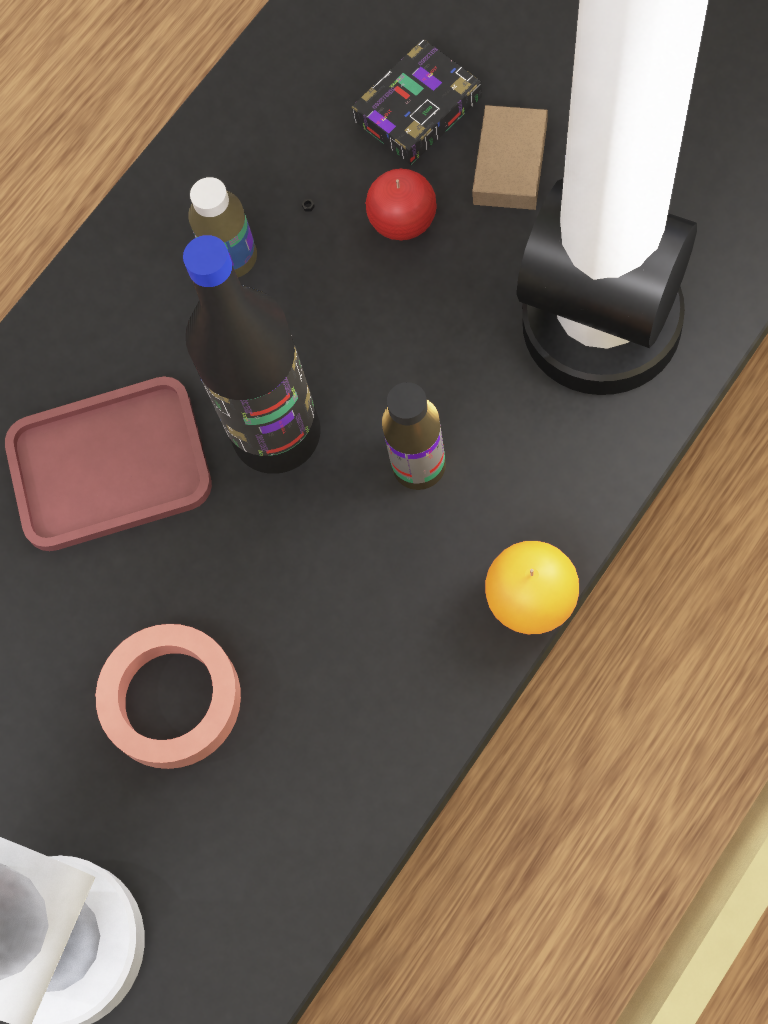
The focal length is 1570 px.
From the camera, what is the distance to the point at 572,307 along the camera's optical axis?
3.986ft

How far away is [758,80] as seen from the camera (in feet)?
4.600

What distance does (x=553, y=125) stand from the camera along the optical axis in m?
1.406

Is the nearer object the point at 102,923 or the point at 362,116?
the point at 102,923

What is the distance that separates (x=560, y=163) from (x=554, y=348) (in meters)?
0.202

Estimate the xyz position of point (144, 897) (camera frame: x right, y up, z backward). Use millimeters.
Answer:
(-183, -295, -1203)

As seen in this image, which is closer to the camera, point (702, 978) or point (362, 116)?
point (702, 978)

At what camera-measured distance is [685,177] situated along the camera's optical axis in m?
1.375

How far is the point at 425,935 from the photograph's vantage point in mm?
1895

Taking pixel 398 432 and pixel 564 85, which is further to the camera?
pixel 564 85

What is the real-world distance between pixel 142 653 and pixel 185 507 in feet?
0.432

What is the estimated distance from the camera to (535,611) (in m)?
1.192

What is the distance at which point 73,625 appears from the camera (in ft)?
4.213

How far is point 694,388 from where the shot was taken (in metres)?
1.305

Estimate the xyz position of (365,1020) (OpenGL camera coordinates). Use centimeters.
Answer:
(-2.2, -60.5, -186.7)

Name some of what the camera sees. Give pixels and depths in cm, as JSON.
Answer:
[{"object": "tray", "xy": [107, 464], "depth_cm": 132.8}]

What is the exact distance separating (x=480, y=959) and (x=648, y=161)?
44.32 inches

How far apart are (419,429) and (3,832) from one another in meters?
0.453
